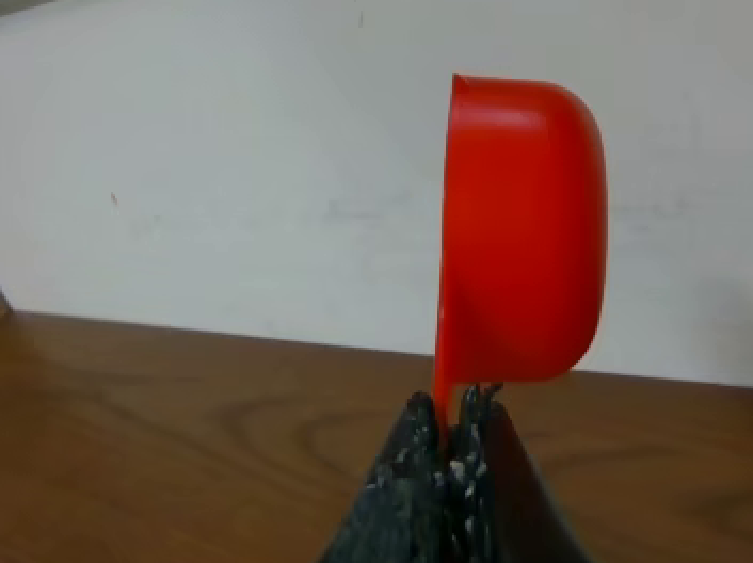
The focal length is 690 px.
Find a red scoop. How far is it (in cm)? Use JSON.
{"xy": [521, 269], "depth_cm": 9.3}
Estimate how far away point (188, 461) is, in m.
0.573
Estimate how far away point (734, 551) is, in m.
0.378
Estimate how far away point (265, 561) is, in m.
0.462
